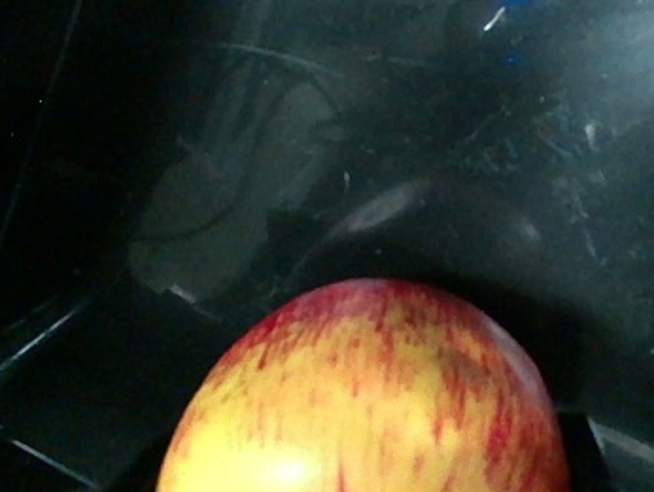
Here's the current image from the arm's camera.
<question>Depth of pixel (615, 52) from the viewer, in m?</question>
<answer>roughly 0.13 m</answer>
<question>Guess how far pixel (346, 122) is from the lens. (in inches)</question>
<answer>roughly 6 in</answer>
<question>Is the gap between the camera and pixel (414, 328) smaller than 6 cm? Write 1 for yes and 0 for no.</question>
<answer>0</answer>
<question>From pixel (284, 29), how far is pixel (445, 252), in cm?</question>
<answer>roughly 6 cm</answer>
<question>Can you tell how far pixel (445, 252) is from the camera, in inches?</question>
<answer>roughly 6 in</answer>
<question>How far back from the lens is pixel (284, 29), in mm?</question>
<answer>roughly 152 mm</answer>
